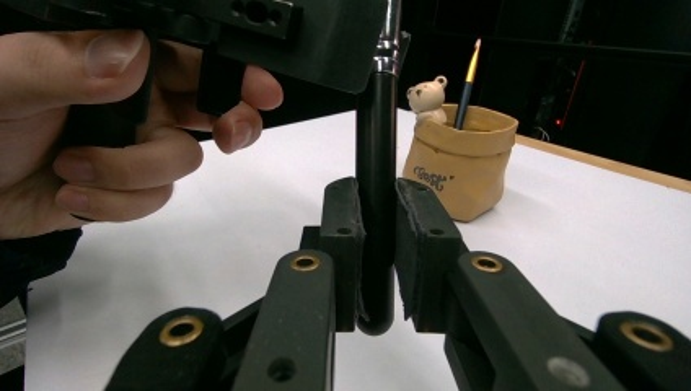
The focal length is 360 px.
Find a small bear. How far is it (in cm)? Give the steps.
Pixel: (426, 95)
Endpoints: (408, 99), (444, 99)
Span in pixels = 444 - 408 = 36 px
Real span ≈ 2.7 cm
Distance = focal length × real span / span in pixels = 360 × 2.7 / 36 = 27.0 cm
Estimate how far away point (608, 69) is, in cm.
153.6
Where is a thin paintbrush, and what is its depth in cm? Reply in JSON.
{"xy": [466, 92], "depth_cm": 30.3}
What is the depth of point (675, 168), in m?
1.416
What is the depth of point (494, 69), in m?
1.372
